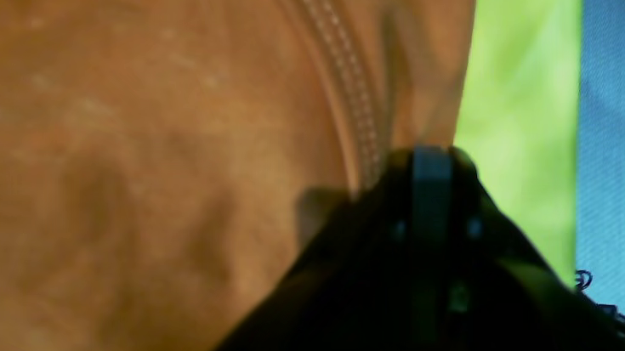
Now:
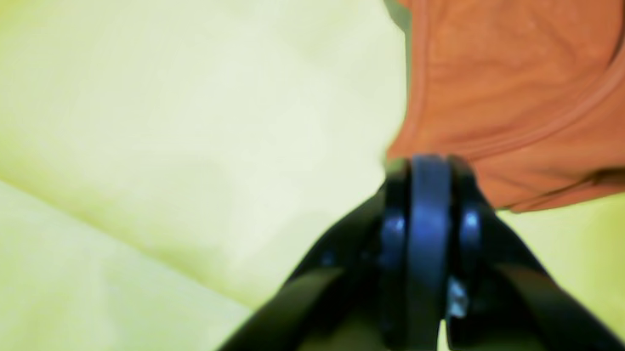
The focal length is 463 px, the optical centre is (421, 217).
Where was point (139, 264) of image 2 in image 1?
out of view
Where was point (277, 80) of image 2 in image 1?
out of view
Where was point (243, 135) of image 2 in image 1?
out of view
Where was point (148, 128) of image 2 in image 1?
out of view
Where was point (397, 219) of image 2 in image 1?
moved
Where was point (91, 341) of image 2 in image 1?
out of view
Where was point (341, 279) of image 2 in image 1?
on the gripper
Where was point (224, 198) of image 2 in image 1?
out of view
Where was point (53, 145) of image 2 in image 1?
out of view
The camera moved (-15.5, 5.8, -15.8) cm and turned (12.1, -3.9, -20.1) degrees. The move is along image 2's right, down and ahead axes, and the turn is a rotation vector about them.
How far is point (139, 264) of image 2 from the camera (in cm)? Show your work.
Same point in image 1: out of view, so can't triangulate
Estimated depth ≈ 18.6 cm
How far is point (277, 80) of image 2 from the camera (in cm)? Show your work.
Same point in image 1: out of view, so can't triangulate
Estimated depth ≈ 22.5 cm
